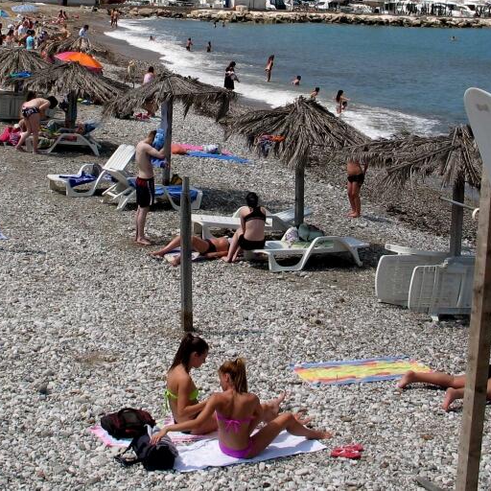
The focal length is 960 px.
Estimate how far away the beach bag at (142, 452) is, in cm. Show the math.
Edges: (115, 456), (174, 468)
Actual span: about 35.3 cm
Span in pixels = sqrt((174 - 115)^2 + (468 - 456)^2) = 60 px
Depth = focal length * actual span / span in pixels = 960 * 35.3 / 60 = 564.8 cm
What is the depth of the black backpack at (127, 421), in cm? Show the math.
Edges: (105, 431), (151, 415)
Actual span: about 29.9 cm
Span in pixels = sqrt((151 - 105)^2 + (431 - 415)^2) = 49 px
Depth = focal length * actual span / span in pixels = 960 * 29.9 / 49 = 585.8 cm
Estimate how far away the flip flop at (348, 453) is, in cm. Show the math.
Edges: (330, 452), (363, 452)
Actual span: about 20.2 cm
Span in pixels = 363 - 330 = 33 px
Depth = focal length * actual span / span in pixels = 960 * 20.2 / 33 = 587.6 cm
